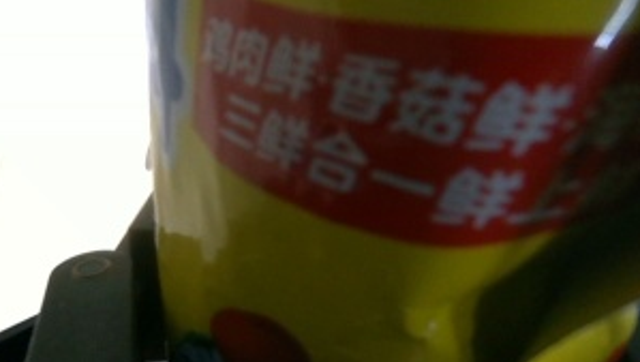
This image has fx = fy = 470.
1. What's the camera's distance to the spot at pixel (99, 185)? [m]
approximately 0.379 meters
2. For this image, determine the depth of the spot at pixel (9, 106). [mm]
approximately 239 millimeters
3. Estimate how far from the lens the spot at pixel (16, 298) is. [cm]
approximately 30.5 centimeters
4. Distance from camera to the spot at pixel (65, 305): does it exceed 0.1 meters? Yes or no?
no
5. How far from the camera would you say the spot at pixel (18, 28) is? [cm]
approximately 22.7 centimeters
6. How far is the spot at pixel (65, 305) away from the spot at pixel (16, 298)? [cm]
approximately 29.4 centimeters
